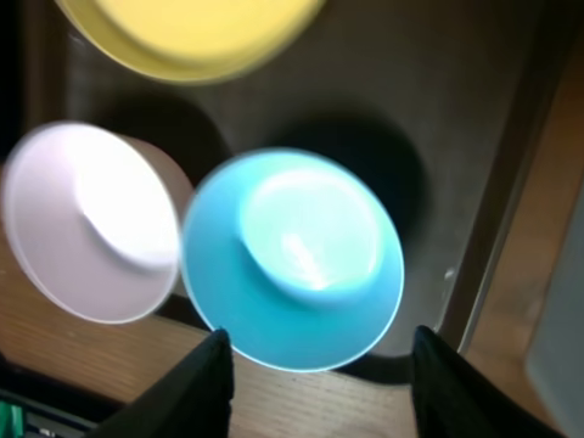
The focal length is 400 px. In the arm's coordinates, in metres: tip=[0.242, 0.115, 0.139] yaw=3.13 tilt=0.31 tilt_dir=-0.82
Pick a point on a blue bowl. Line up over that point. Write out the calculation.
Blue bowl: at (291, 335)
Where the gripper would land: (368, 229)
Error right in the image ≈ -0.038 m
Error up in the image ≈ -0.054 m
Image right, in the arm's axes = (cos(yaw), sin(yaw)) = (cos(3.13), sin(3.13)) = (-1.000, 0.012)
Image up, in the arm's axes = (-sin(yaw), cos(yaw)) = (-0.012, -1.000)
Move = error right × image right + error up × image up = -0.038 × (-1.000, 0.012) + (-0.054) × (-0.012, -1.000) = (0.039, 0.054) m
New position = tip + move = (0.242, 0.115) + (0.039, 0.054) = (0.281, 0.169) m
Length of the move = √(0.039² + 0.054²) = 0.067 m
Lined up to begin with (within 0.02 m)? 0.067 ≥ 0.02, so no
